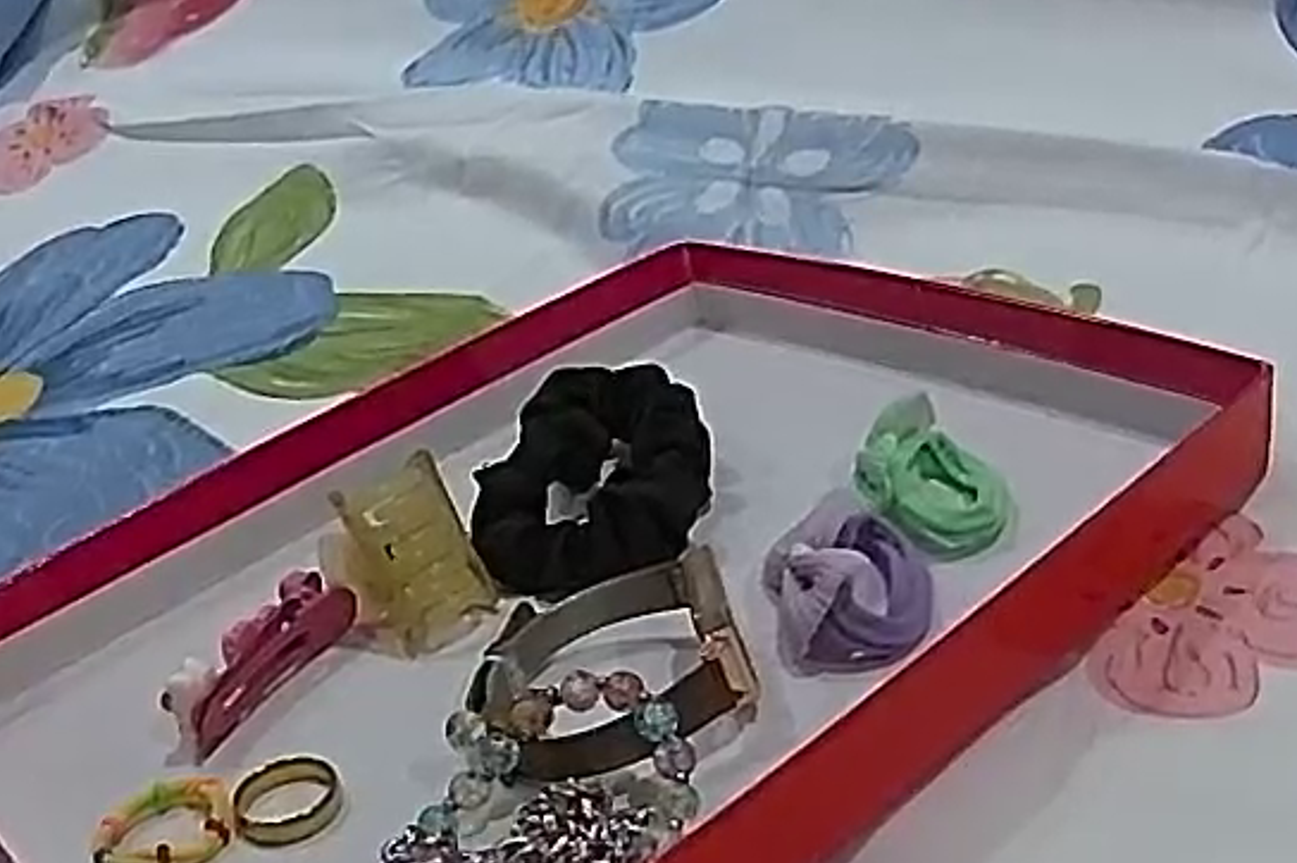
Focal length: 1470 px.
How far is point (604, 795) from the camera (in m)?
0.28
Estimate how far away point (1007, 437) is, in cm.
36.6
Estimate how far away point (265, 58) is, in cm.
66.9
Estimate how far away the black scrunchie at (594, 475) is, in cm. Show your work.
Actual size ~ 6.0 cm
Edges: (474, 489), (712, 474)
Size in pixels = sqrt((712 - 474)**2 + (489 - 474)**2) = 238 px
Distance = focal length * actual size / size in pixels = 1470 * 6.0 / 238 = 37.1 cm
